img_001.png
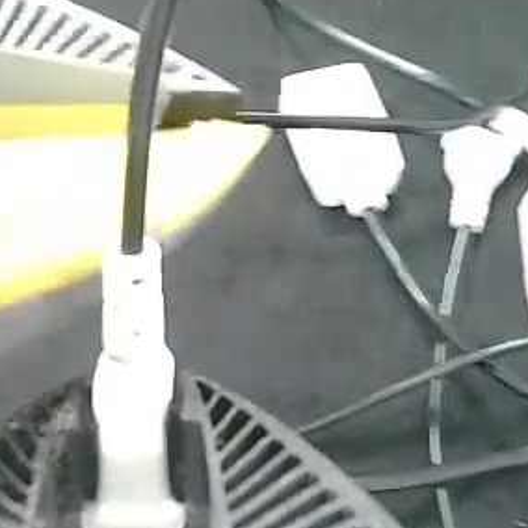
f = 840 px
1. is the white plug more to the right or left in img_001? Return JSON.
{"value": "right"}
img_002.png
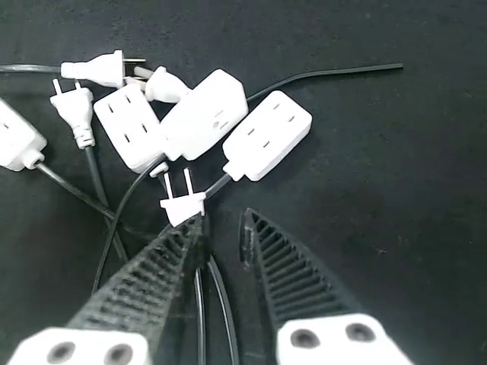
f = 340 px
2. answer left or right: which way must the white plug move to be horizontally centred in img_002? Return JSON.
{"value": "right"}
